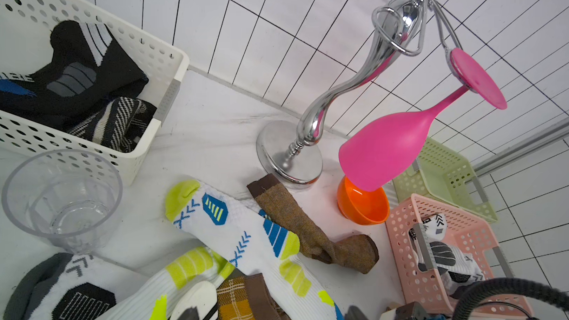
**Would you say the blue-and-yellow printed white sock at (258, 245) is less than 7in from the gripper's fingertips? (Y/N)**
N

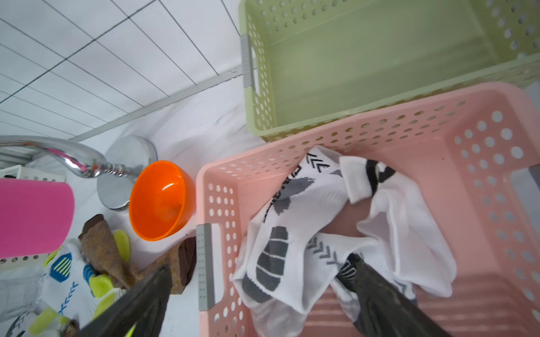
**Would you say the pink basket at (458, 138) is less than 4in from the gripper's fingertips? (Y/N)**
N

